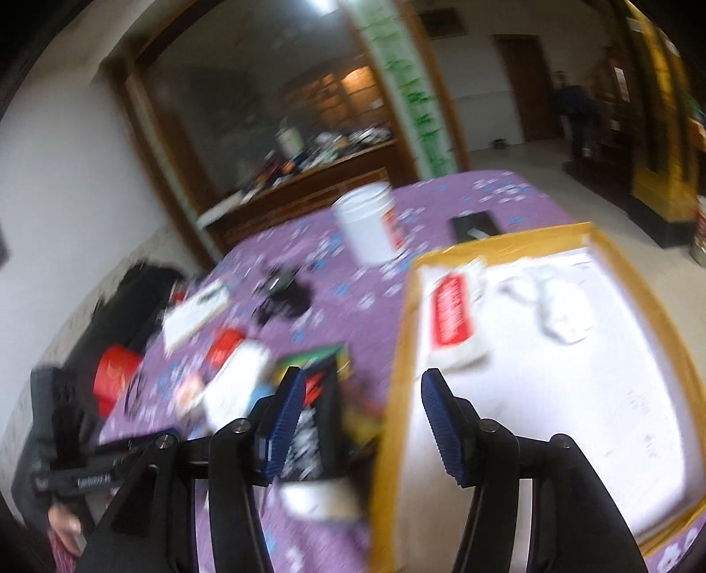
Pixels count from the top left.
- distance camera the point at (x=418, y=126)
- 1.091m.
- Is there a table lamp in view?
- No.
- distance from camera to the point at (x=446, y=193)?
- 0.551m.
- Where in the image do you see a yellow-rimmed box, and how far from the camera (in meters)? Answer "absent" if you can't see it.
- (x=498, y=243), 0.272m
